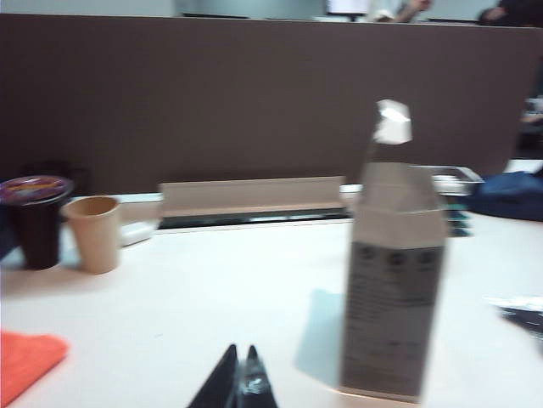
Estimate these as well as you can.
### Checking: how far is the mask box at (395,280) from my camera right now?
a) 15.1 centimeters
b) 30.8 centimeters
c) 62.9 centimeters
b

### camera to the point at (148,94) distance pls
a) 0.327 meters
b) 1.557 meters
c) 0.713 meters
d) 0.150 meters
c

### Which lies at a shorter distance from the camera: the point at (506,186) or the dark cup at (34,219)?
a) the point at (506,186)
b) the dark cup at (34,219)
b

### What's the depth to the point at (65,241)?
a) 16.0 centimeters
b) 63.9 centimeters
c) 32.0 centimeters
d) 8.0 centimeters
b

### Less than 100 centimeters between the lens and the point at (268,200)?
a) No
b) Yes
b

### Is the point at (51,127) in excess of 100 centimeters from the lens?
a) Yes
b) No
b

